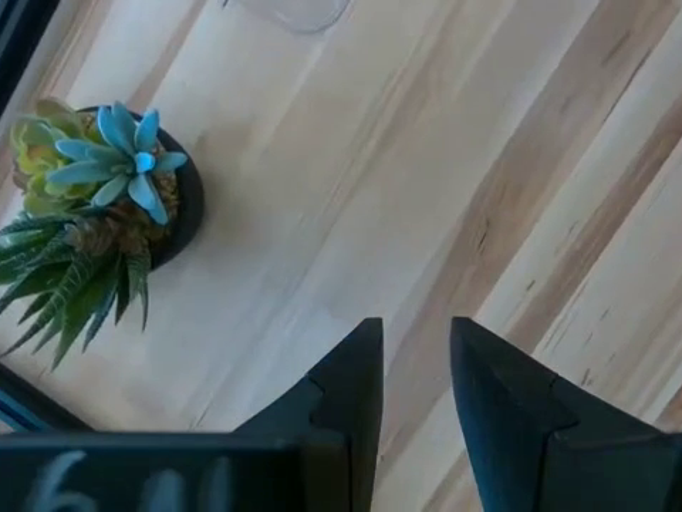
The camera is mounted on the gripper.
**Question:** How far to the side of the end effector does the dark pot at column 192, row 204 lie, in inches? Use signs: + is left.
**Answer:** +5.0

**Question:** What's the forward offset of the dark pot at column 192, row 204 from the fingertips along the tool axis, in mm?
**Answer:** 184

